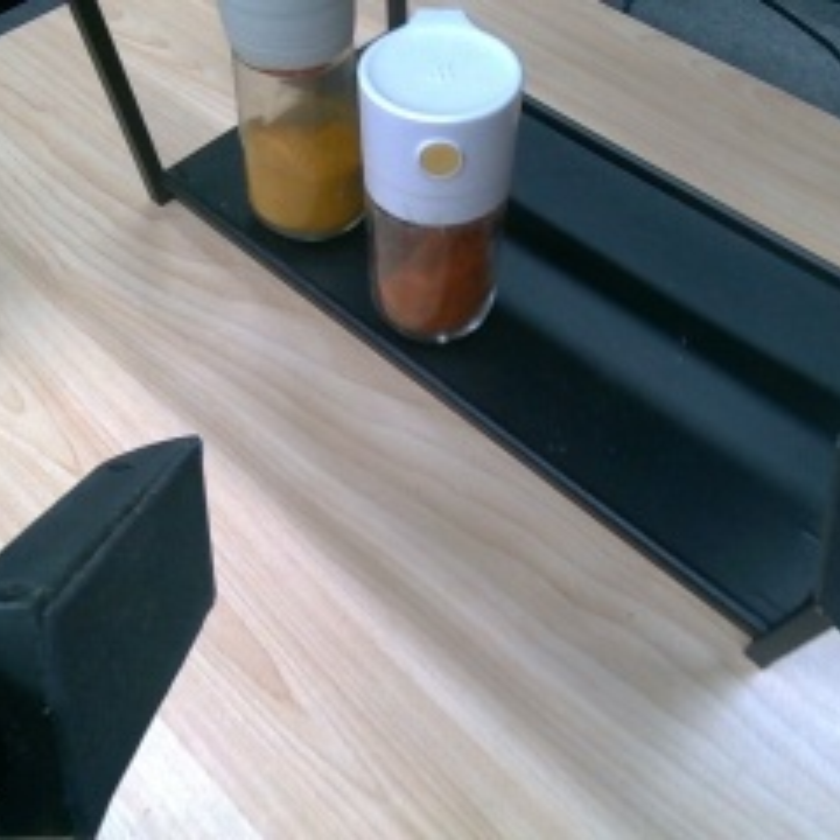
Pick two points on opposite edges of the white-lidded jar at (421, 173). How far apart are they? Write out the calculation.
Actual span ≈ 5.6 cm
Edge pixels: (364, 166), (509, 184)
Span in pixels = √((509 − 364)² + (184 − 166)²) = 146 px
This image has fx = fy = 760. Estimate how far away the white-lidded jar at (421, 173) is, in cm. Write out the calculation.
Depth = focal length × actual span ÷ span in pixels = 760 × 5.6 ÷ 146 = 29.2 cm
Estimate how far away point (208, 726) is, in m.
0.291
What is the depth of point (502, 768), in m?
0.286
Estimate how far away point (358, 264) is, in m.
0.394
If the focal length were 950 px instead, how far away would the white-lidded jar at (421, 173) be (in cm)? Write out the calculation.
Depth = focal length × actual span ÷ span in pixels = 950 × 5.6 ÷ 146 = 36.4 cm
